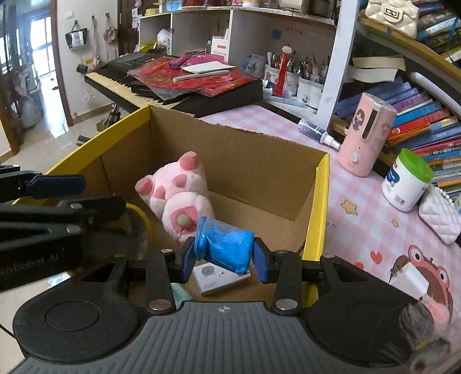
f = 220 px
please estimate depth for the small white carton at (219, 278)
Tell me briefly. 21.1cm or so.
Which sits closer to the camera, the plush paw at (176, 193) or the blue bag at (223, 247), in this frame? Answer in a sentence. That's the blue bag.
What's the grasp width for the blue bag at (223, 247)? Answer in a sentence. That'd be about 3.7cm.
distance from camera to the pink checked tablecloth at (360, 213)? Tell me briefly. Approximately 31.9cm.
what's the real distance the small white carton at (219, 278) to the pink checked tablecloth at (360, 213)
Tell me briefly. Best guess: 27.2cm.
